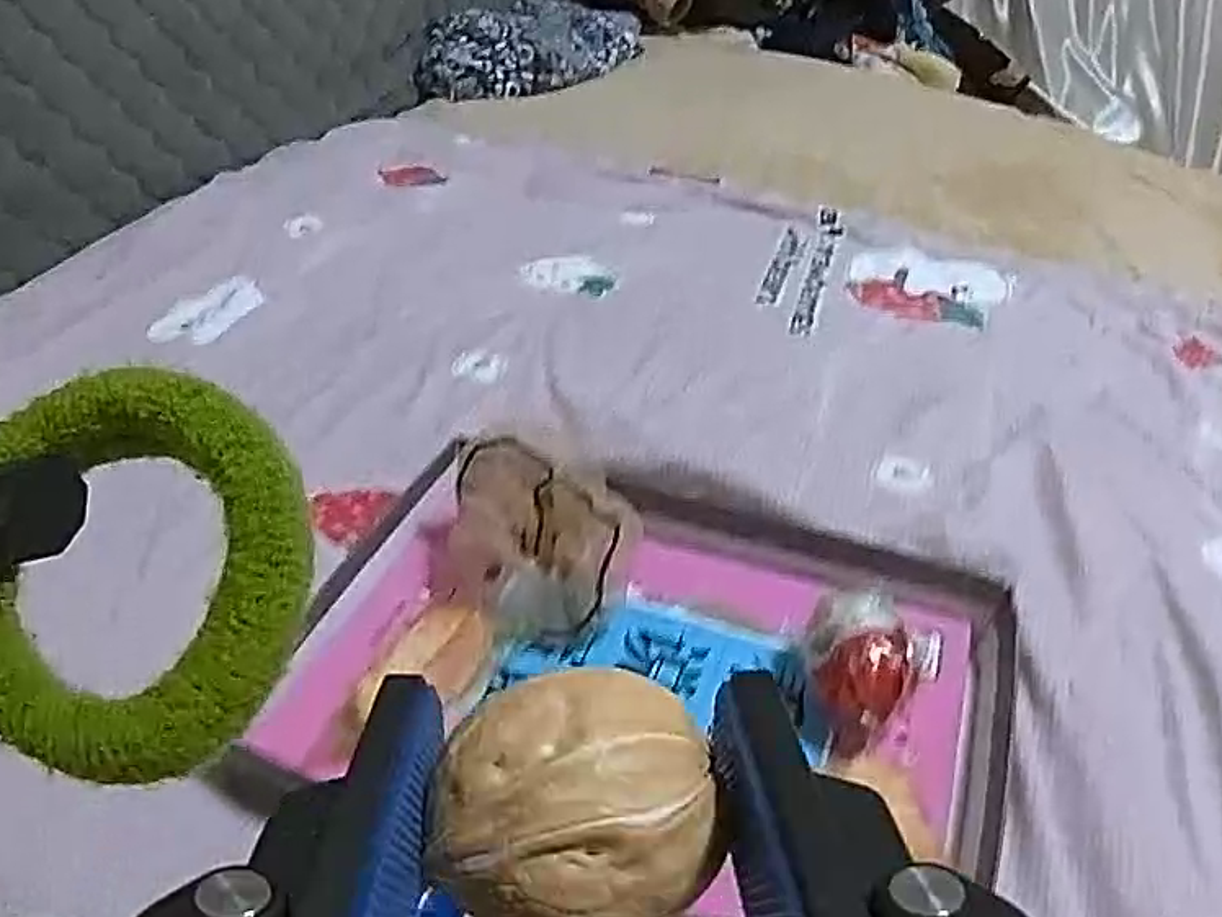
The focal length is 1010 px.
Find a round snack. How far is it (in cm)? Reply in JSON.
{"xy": [570, 801], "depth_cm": 9.7}
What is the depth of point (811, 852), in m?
0.08
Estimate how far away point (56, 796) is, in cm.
34.9
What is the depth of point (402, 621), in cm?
46.1
